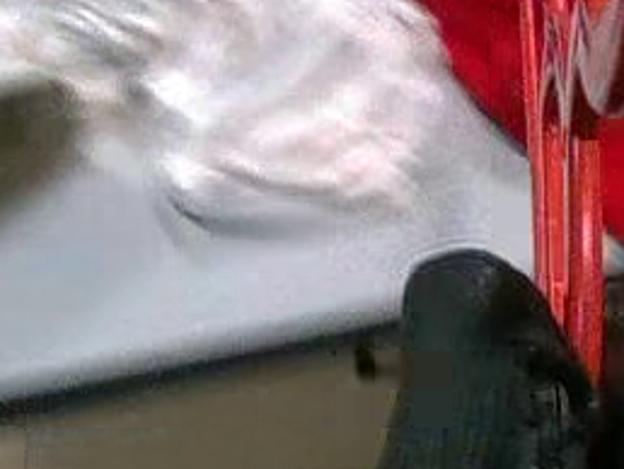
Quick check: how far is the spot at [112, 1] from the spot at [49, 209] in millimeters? 118 mm
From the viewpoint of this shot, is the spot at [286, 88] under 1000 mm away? yes
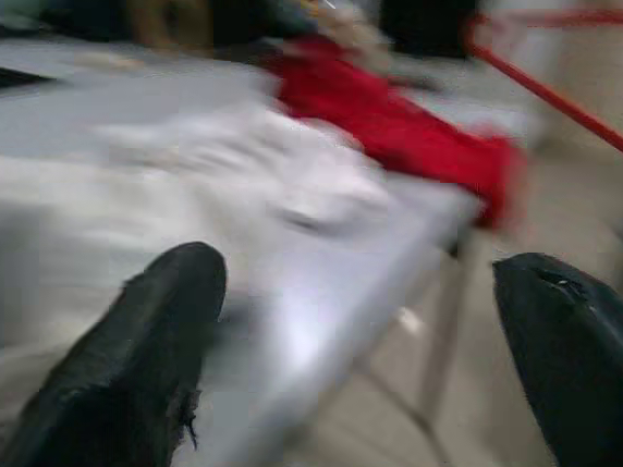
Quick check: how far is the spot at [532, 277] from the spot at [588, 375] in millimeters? 21 mm
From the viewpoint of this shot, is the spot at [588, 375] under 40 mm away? no
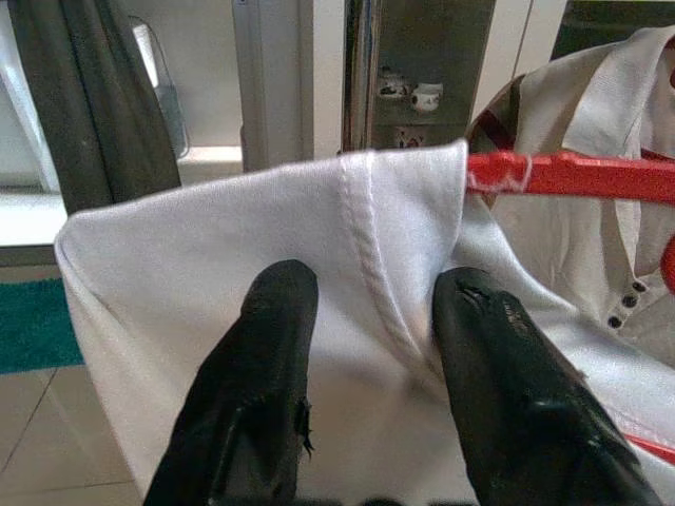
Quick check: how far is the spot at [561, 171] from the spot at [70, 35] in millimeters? 1013 mm
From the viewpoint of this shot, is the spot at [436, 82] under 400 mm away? no
